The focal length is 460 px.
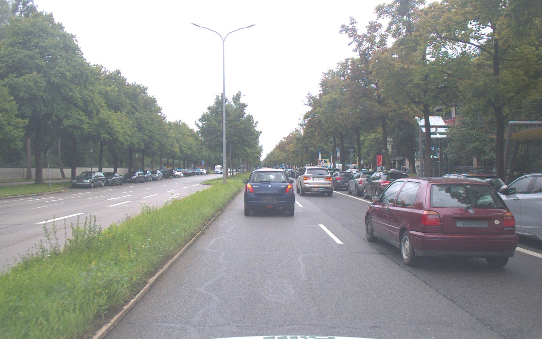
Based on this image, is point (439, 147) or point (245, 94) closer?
point (439, 147)

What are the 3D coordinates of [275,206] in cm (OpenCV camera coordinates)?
(0, 115, 1398)

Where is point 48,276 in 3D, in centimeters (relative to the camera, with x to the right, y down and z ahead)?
(-227, 105, 456)

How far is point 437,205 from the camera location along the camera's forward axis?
21.7 feet

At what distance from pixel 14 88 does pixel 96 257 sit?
3694 centimetres

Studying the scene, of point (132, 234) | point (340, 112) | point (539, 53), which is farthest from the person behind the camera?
point (340, 112)

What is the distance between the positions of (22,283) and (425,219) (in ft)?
17.5

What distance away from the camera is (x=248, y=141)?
5326cm

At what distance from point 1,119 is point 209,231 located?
26907mm

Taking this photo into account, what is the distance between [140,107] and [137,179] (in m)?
11.1

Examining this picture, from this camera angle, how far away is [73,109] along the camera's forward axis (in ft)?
126

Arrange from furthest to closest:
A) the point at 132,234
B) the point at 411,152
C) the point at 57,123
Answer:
the point at 411,152 > the point at 57,123 > the point at 132,234

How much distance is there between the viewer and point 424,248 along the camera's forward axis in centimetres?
682

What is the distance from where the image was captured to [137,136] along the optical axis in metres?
56.1

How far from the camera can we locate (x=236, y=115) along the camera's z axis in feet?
168

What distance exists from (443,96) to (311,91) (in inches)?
1203

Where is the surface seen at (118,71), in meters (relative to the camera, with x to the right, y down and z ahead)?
(-19.40, -11.21, 56.21)

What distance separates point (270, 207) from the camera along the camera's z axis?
1394 centimetres

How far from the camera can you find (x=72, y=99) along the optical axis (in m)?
37.7

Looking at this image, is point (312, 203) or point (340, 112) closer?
point (312, 203)

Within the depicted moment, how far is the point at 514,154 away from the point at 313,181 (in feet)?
44.5

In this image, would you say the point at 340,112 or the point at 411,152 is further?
the point at 411,152

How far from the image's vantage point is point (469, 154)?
141 feet
